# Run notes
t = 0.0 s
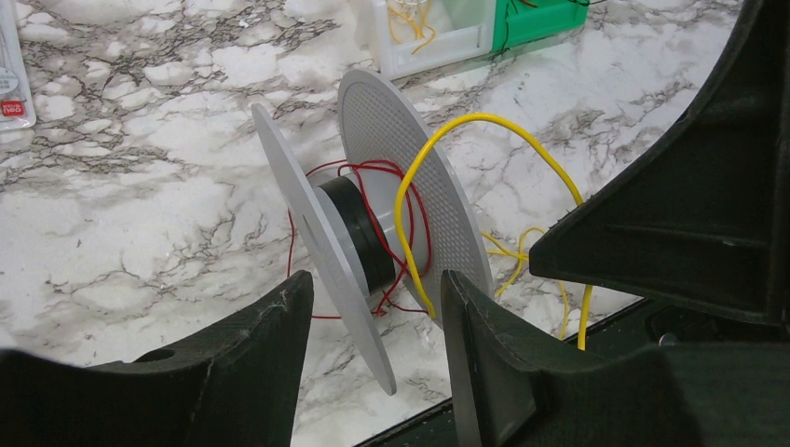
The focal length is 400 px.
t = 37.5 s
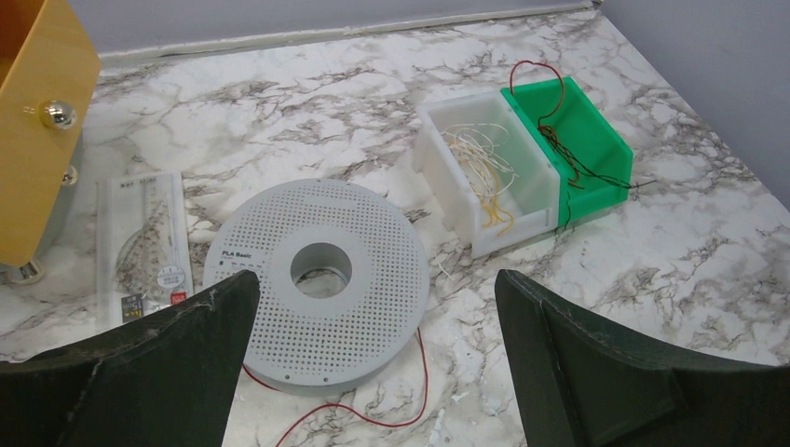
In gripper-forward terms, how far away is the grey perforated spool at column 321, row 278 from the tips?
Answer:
6.1 inches.
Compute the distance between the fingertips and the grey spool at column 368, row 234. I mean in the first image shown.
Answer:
3.5 inches.
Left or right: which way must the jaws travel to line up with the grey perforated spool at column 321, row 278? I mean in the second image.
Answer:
Left.
